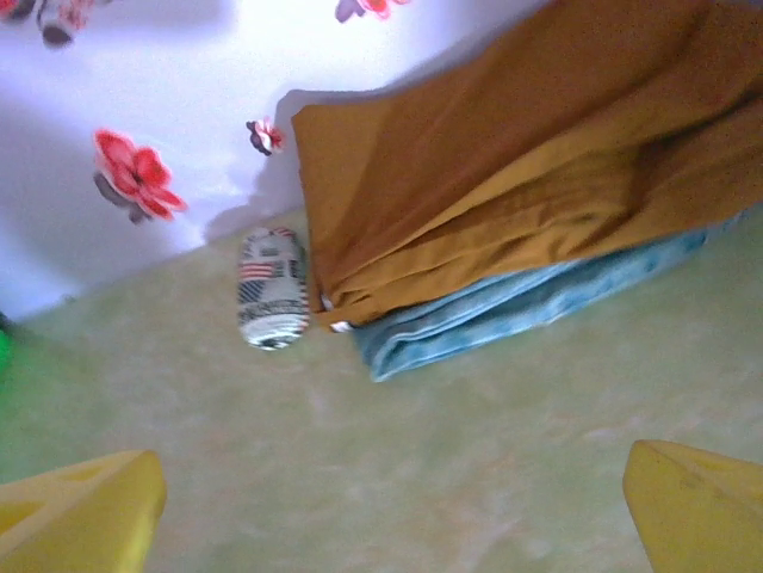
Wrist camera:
finger alignment to the brown cloth located at (602, 130) = Right by 0.14m and up by 0.04m.
jaw tips to the brown cloth located at (602, 130) forward along the approach axis = 0.25m.
